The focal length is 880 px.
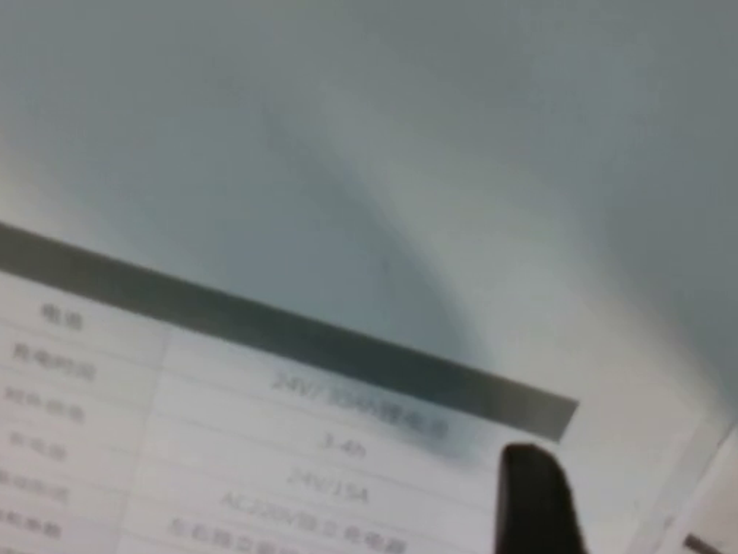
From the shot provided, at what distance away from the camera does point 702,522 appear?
0.143 meters

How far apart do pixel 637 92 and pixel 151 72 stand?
66mm

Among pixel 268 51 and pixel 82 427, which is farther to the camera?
pixel 82 427

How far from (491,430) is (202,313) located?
49mm

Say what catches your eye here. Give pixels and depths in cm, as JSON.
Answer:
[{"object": "grey-headed table", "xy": [252, 328], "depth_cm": 13.7}]

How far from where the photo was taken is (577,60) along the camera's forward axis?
4.58 inches

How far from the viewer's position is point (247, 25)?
0.119 metres

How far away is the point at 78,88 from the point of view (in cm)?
12.5

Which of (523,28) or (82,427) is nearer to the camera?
(523,28)

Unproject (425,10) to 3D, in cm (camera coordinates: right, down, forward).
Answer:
(0.7, -3.5, 11.6)

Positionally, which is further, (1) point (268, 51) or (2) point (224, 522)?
(2) point (224, 522)

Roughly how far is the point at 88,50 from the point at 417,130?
4.7 cm

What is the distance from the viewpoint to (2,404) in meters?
0.149

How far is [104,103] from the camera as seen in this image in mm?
126

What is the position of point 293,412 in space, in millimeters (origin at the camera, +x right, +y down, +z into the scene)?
(-12, 22, 143)

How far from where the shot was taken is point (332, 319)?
13.5 centimetres

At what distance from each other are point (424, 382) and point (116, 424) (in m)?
0.052

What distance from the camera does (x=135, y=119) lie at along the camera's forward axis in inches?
4.96
